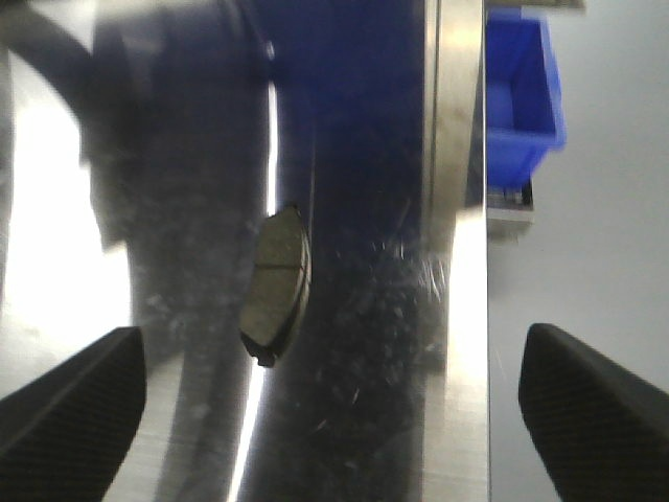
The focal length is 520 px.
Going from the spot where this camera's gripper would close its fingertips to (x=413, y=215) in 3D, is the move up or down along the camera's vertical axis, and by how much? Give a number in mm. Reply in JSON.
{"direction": "up", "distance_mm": 42}

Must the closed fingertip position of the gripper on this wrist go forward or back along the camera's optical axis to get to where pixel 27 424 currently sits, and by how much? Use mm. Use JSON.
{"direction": "back", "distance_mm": 44}

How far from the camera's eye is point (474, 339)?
30.6 centimetres

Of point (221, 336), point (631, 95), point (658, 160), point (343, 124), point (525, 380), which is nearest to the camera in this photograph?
point (525, 380)

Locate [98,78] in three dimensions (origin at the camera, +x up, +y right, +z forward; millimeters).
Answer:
(140, -213, 472)

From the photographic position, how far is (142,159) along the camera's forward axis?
41.2 centimetres

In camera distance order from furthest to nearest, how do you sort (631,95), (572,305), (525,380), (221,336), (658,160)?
(631,95) → (658,160) → (572,305) → (221,336) → (525,380)

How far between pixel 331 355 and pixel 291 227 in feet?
0.291

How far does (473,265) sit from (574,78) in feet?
4.241

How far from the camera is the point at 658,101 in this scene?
1.330m

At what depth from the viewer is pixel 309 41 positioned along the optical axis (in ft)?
1.506

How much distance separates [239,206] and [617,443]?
317mm

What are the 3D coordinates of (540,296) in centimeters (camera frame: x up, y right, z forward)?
(-13.8, 45.5, 114.3)

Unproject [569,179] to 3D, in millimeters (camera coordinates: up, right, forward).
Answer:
(132, 571, 1262)

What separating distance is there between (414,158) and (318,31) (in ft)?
0.556

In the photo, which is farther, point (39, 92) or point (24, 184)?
point (39, 92)

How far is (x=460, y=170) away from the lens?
1.203ft

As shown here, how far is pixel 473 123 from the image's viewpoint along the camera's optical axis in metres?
0.386

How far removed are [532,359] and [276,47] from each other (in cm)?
40.6

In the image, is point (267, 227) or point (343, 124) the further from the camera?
point (343, 124)

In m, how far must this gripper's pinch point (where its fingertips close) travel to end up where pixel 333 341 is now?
0.198

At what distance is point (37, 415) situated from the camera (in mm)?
79

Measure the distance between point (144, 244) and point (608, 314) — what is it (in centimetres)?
103.0

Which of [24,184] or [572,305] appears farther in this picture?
[572,305]

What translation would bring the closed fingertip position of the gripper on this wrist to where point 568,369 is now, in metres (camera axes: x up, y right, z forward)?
(0.004, 0.045, -0.021)

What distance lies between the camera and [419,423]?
0.940 feet

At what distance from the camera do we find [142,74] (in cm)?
46.6
